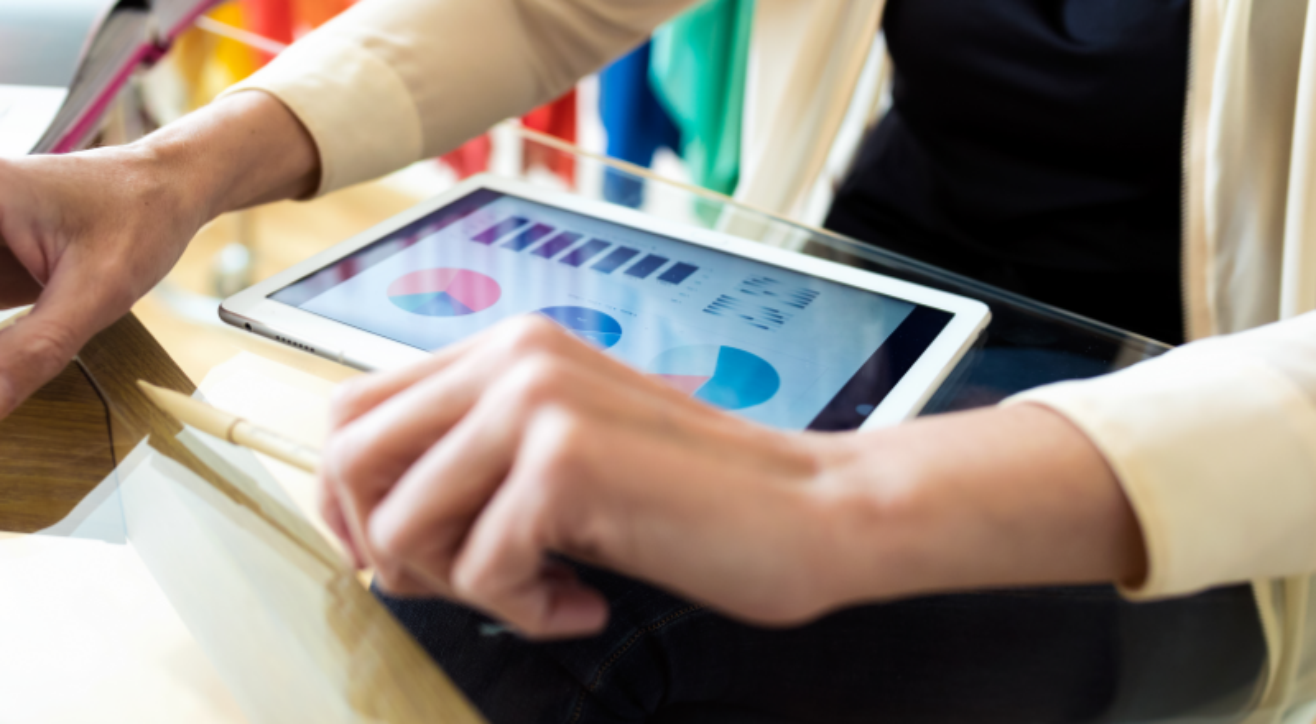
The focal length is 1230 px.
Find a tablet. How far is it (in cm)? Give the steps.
Location: (622, 301)
Endpoints: (227, 301), (971, 341)
Apparent span = √((971 - 227)² + (341 - 301)²) = 745 px
True span ≈ 25.5 cm
Distance from the camera = focal length × true span / apparent span = 1230 × 25.5 / 745 = 42.1 cm
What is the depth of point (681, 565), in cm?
26.5
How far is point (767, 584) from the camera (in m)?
0.266
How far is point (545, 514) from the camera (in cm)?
25.8
